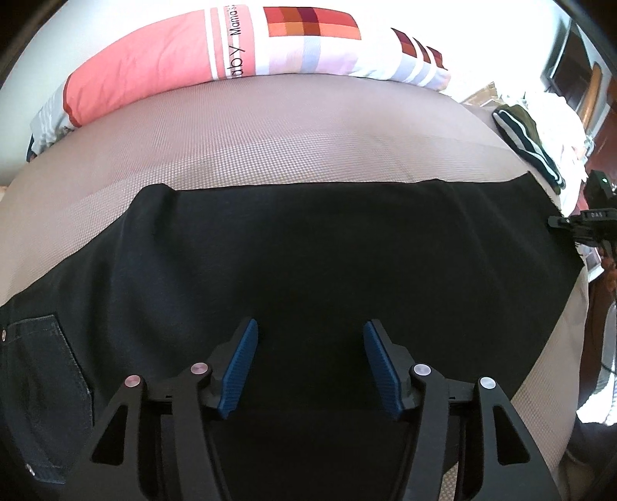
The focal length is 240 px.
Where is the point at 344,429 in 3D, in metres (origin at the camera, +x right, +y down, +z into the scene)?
(0.019, 0.091, 0.103)

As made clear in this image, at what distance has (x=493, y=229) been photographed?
20.3 centimetres

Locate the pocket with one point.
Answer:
(42,385)

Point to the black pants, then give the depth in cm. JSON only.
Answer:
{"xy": [309, 251], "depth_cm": 15.1}

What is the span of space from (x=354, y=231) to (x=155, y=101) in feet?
1.246

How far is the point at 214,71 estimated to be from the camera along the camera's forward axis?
0.918ft

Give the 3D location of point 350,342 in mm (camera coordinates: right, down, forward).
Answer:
(23, 47, 126)

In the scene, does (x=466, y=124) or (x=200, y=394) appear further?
(x=466, y=124)

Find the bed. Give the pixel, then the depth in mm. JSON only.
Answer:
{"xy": [270, 127], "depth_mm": 233}

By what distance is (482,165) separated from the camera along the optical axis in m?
0.280

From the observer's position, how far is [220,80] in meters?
0.305

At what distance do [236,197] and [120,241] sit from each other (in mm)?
94

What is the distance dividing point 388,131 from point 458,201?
0.428 feet

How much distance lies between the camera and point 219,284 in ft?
0.434

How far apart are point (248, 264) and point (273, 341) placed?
0.049 meters

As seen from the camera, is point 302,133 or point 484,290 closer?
point 484,290

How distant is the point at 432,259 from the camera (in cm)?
16.8

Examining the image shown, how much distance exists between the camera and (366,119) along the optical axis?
0.273 m

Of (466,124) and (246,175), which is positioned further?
(466,124)

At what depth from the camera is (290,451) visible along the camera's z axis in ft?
0.311
